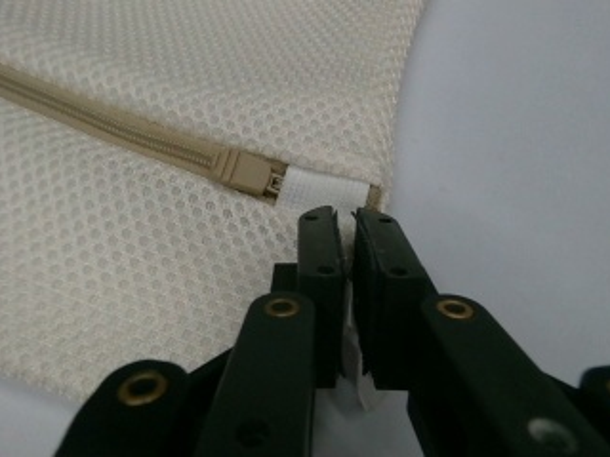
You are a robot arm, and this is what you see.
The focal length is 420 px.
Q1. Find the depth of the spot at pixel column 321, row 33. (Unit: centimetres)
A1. That's 15.7cm.

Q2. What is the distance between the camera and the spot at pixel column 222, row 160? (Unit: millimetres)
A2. About 111mm.

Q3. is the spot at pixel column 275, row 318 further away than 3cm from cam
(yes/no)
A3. yes

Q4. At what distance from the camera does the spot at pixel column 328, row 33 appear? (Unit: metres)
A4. I'd estimate 0.157m.

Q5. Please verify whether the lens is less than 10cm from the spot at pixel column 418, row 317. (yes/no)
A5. yes

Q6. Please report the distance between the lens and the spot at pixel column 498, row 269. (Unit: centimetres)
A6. The depth is 11.8cm.

